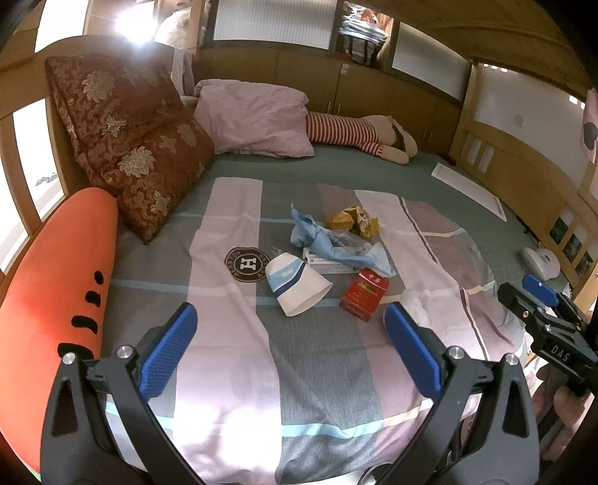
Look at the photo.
If I'm looking through this camera, how far away is the blue plastic wrapper located at <329, 244>, in centimeters? Tell me briefly.

39.2 centimeters, roughly.

The brown patterned pillow located at <131, 149> vs pixel <107, 268>: how much deeper into the scene is the first, in centimeters? Tell me briefly.

Around 9.4 centimeters, I think.

Q: distance between the brown patterned pillow located at <131, 149> and the yellow snack bag located at <353, 220>, in centimeters? Answer in a sentence.

The distance is about 47.9 centimeters.

What's the camera depth reading for the pink pillow located at <254, 116>, in centimeters? Tell me briefly.

Approximately 78.4 centimeters.

which one is more distant the striped plush toy located at <355, 134> or the yellow snack bag located at <353, 220>
Tell me briefly.

Farther: the striped plush toy

Distance from camera: which is greater, the striped bedspread located at <239, 373> or the red carton located at <364, 293>? Tell me briefly.

The red carton.

pixel <400, 61> or pixel <292, 390> nearer to camera
Answer in a sentence.

The nearer one is pixel <292, 390>.

How far is it from the pink pillow located at <254, 116> over to the striped bedspread located at <239, 373>, in centimeters? Tell me briefly.

Straight line: 84.1 centimeters.

